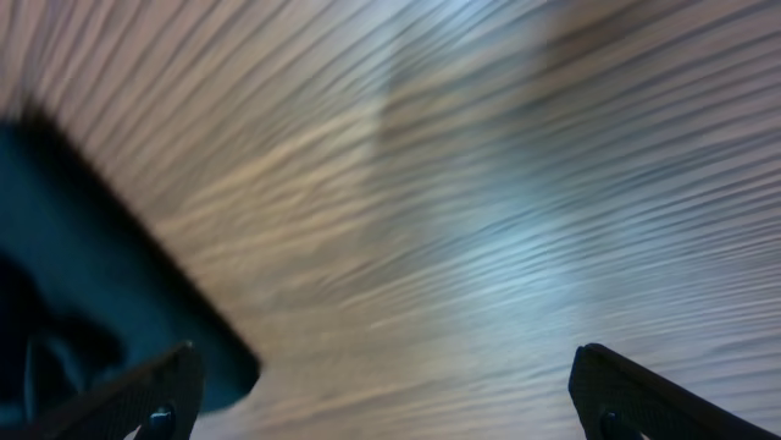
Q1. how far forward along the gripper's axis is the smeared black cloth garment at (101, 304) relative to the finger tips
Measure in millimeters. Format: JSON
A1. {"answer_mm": 141}

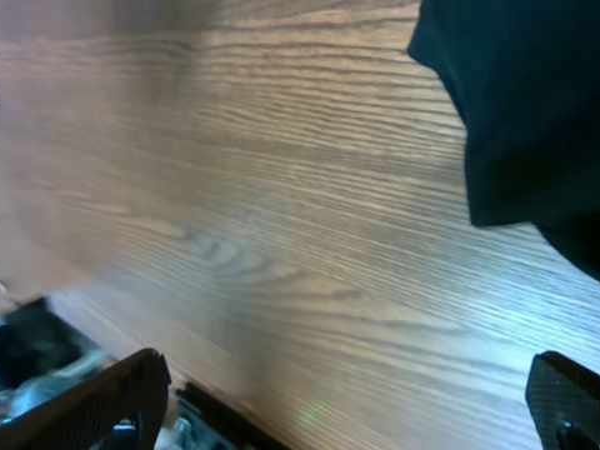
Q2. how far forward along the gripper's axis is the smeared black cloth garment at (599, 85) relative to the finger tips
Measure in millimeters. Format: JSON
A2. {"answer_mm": 93}

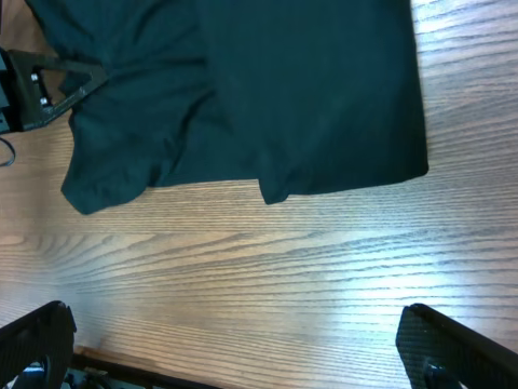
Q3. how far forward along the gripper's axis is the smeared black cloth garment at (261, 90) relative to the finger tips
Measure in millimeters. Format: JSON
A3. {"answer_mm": 210}

